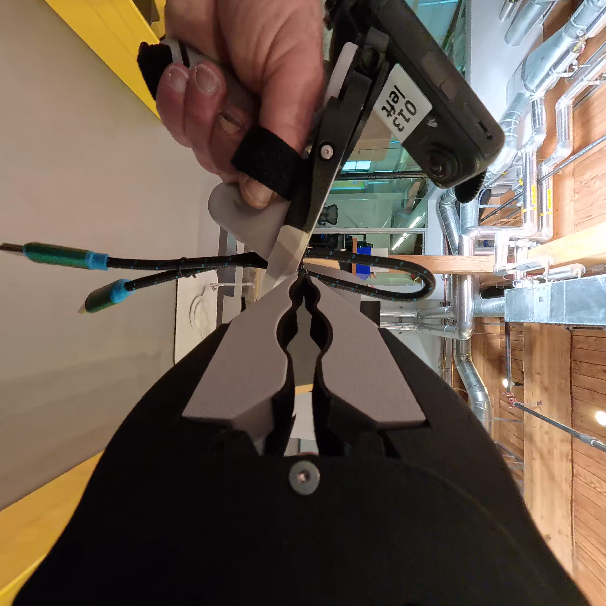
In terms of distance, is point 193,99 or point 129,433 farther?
point 193,99

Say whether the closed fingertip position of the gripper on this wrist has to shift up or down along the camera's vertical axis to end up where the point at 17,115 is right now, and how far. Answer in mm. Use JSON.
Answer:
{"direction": "up", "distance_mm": 170}

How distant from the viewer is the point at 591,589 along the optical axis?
236.8cm

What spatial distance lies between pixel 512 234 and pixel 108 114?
320.7 centimetres

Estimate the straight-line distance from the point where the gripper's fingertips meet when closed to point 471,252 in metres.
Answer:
3.50

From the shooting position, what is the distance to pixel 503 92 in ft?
9.35

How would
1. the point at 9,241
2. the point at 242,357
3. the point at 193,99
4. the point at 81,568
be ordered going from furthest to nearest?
1. the point at 9,241
2. the point at 193,99
3. the point at 242,357
4. the point at 81,568

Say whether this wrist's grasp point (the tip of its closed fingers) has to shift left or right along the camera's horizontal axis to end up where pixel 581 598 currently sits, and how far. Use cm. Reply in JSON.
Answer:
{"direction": "right", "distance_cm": 4.3}

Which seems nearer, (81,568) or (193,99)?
(81,568)

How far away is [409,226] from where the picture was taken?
4933mm

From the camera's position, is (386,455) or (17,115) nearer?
(386,455)

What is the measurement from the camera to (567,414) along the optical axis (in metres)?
2.62

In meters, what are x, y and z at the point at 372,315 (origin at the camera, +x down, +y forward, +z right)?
(0.096, 2.000, 0.547)

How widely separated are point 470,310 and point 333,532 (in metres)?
3.53

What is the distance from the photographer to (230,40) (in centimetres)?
11.7

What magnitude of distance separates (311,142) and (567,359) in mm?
3806

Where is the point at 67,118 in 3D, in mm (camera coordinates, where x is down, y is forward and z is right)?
(-215, 297, -275)

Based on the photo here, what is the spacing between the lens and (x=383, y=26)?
0.433 feet

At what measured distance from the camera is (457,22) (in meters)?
3.81

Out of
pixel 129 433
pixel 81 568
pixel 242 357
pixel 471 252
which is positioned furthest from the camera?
pixel 471 252

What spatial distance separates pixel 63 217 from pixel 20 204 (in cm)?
4.1

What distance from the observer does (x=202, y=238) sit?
0.60 meters

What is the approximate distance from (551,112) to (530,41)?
911 mm

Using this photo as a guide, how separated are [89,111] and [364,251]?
3.73 m

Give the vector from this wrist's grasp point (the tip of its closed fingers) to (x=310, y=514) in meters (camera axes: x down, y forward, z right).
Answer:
(0.052, -0.108, 0.001)

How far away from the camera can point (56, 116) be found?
0.29 metres

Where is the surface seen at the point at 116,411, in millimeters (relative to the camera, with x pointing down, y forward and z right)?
(161, 378, -276)
